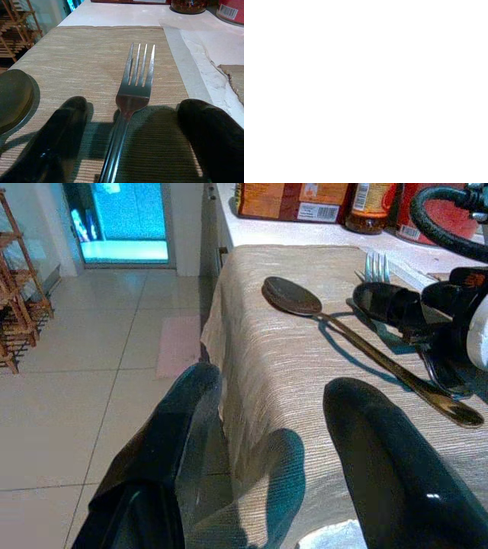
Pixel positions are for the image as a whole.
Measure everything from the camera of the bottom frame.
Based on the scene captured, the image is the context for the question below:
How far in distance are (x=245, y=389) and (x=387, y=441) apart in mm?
159

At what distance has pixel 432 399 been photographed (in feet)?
0.61

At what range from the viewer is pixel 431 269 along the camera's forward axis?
36.8 centimetres

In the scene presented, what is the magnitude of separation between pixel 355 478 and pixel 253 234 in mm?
417

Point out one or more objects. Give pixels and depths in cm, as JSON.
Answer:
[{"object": "dark spoon", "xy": [305, 305], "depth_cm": 26.4}]

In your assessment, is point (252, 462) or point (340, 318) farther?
point (340, 318)

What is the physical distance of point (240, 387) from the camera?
23.7 cm

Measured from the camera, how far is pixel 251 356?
23.2 centimetres

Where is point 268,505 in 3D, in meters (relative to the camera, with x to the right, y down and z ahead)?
(0.010, 0.070, 0.154)

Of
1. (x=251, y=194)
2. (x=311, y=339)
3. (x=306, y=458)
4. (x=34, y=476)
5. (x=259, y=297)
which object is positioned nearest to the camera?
(x=306, y=458)

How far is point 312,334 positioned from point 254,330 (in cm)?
4.6

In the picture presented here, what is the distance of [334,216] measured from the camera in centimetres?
50.0

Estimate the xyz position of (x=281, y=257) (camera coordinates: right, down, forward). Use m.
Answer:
(0.040, -0.128, 0.366)

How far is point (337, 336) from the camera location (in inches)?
9.31

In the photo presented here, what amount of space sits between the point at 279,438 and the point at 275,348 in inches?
2.94

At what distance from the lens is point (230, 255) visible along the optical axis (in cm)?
38.3

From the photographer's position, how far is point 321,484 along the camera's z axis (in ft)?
0.51

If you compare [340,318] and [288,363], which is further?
[340,318]
